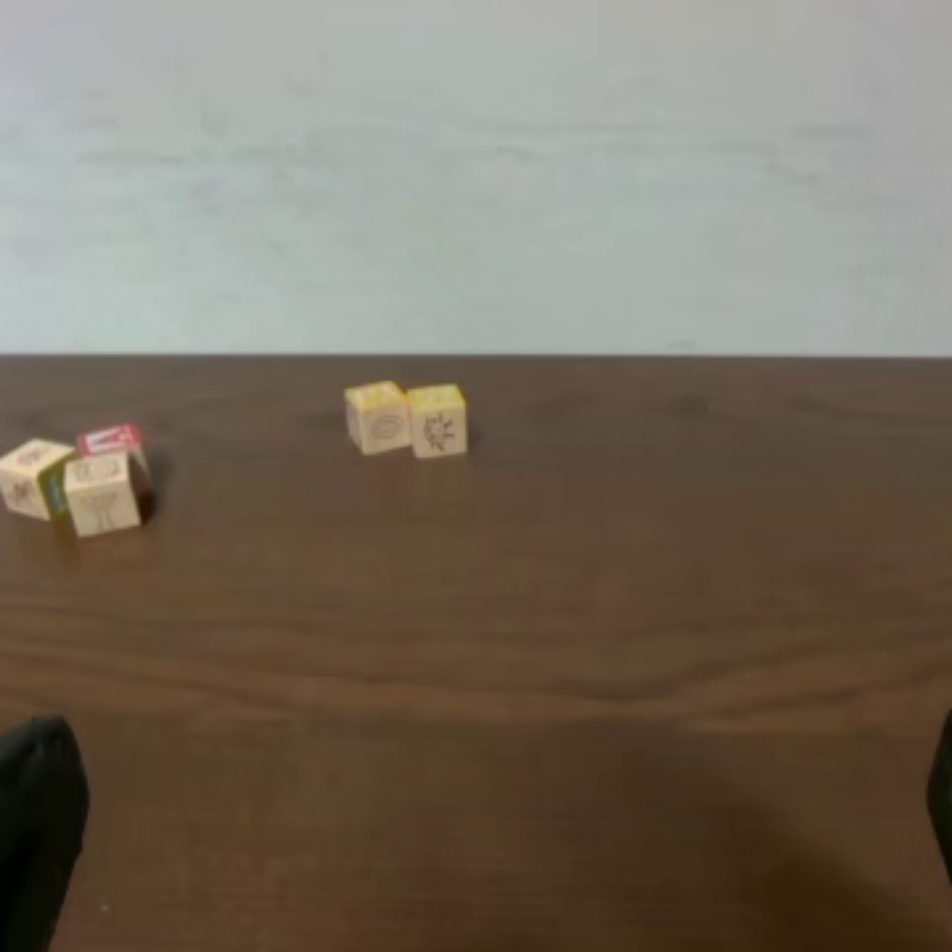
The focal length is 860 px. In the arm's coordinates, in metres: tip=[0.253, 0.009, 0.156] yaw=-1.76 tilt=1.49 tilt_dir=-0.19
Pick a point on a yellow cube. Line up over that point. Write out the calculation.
Yellow cube: pixel (435, 400)
Spot straight below the gripper: below the image
Gap right in the image ≈ -0.038 m
Gap up in the image ≈ 0.384 m
Image right, in the arm's axes = (cos(yaw), sin(yaw)) = (cos(-1.76), sin(-1.76)) = (-0.188, -0.982)
Image up, in the arm's axes = (-sin(yaw), cos(yaw)) = (0.982, -0.188)
Move = gap right * image right + gap up * image up = -0.038 * (-0.188, -0.982) + 0.384 * (0.982, -0.188) = (0.384, -0.035) m
Target = tip + move = (0.253, 0.009) + (0.384, -0.035) = (0.637, -0.026) m
Distance to move = sqrt(0.384^2 + (-0.035)^2) = 0.386 m
Lined up before the move (within 0.02 m)? 0.386 >= 0.02, so no
